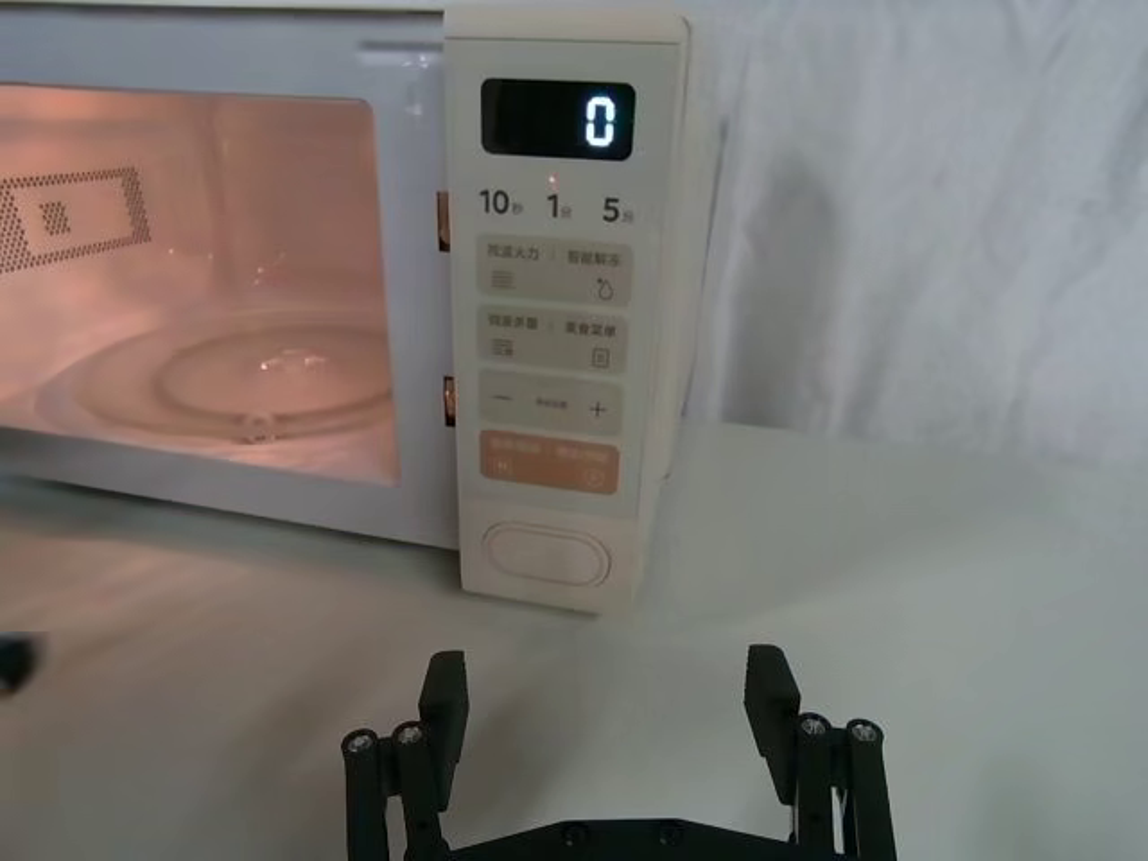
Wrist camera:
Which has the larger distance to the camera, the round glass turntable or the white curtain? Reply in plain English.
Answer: Of the pair the round glass turntable and the white curtain, the one farther out is the white curtain.
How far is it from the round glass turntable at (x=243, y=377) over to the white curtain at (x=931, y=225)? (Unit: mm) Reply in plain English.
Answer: The real-world distance between the round glass turntable at (x=243, y=377) and the white curtain at (x=931, y=225) is approximately 511mm.
